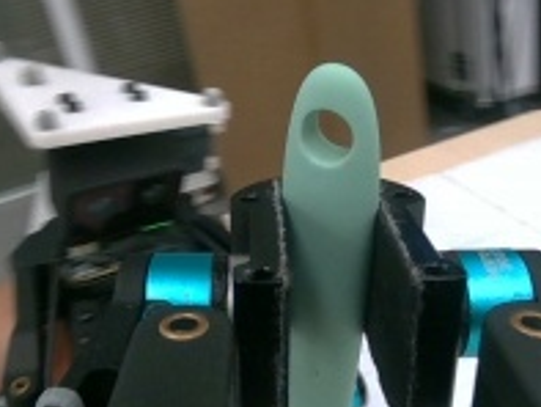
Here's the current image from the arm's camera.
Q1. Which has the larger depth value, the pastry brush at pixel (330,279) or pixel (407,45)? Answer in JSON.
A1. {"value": "pixel (407,45)"}

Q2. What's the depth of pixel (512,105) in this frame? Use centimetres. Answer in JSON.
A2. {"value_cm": 215.6}

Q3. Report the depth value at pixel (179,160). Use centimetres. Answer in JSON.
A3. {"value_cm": 21.1}

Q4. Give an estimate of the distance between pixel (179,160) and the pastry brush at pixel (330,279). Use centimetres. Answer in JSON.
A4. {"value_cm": 12.1}

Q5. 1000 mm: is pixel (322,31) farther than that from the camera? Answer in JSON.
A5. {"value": true}

